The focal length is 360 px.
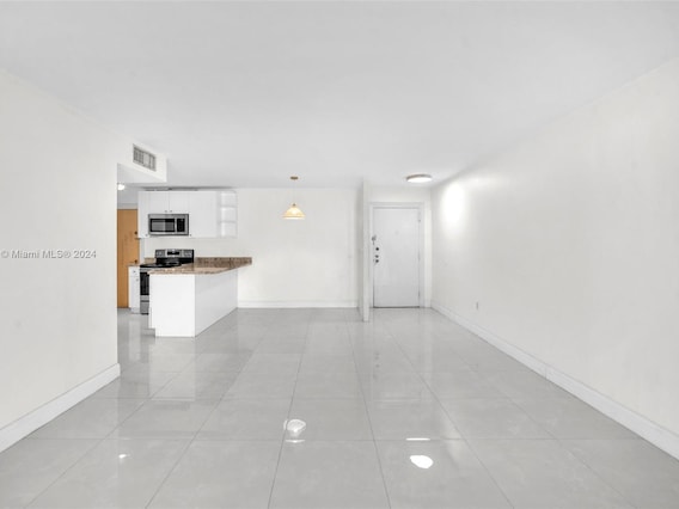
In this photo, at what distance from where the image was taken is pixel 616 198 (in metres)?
2.72

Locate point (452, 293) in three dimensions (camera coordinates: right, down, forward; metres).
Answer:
(1.93, 0.67, 6.26)

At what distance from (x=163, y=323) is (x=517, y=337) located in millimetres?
4514

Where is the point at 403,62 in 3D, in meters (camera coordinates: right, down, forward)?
(0.40, -1.20, 2.27)

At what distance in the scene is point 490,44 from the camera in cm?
209

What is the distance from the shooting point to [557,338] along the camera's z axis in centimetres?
336

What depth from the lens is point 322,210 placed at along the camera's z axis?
24.2 ft

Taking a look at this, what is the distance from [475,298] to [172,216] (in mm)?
5505

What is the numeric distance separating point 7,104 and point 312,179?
4.42m

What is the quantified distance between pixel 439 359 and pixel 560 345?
47.7 inches

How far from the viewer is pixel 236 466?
2.04 meters

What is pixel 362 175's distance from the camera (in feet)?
19.3

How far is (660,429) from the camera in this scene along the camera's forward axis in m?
2.37

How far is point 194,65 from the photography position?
88.1 inches

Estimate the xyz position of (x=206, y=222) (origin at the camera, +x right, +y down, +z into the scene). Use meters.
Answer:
(-2.55, -0.60, 6.75)

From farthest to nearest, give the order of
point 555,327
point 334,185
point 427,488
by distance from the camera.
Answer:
point 334,185
point 555,327
point 427,488

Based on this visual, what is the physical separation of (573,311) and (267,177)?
4759 mm

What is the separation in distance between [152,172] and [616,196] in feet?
14.9

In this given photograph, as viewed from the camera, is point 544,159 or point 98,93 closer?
point 98,93

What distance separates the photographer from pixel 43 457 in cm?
210

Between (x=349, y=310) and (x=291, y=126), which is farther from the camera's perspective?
(x=349, y=310)

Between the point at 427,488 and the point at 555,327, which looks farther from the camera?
the point at 555,327

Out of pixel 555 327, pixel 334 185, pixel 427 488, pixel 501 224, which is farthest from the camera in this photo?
pixel 334 185
